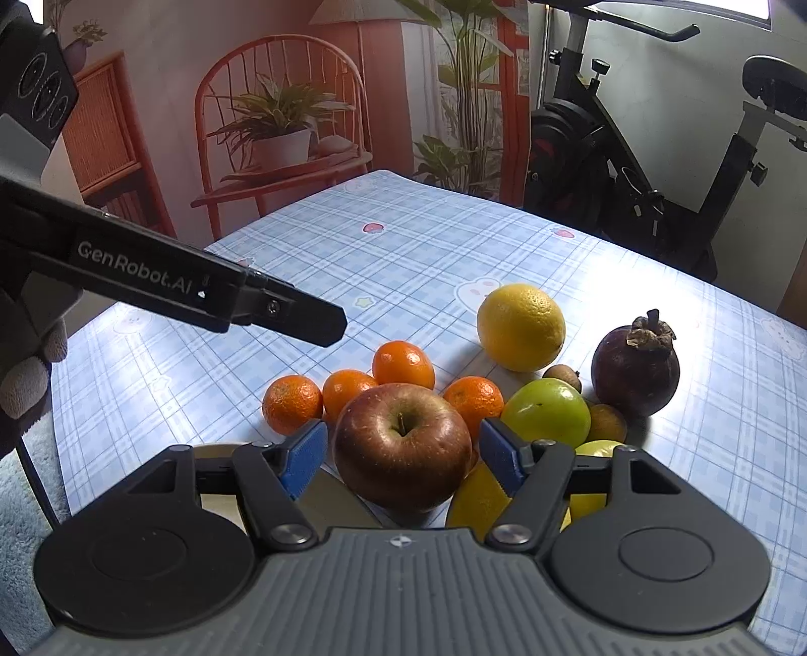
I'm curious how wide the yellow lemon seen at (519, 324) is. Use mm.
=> 58 millimetres
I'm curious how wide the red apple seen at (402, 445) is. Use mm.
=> 51 millimetres
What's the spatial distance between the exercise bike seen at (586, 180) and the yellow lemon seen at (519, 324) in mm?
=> 973 millimetres
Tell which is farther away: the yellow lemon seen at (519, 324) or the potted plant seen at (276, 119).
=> the potted plant
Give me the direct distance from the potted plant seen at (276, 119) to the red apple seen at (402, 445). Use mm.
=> 846 millimetres
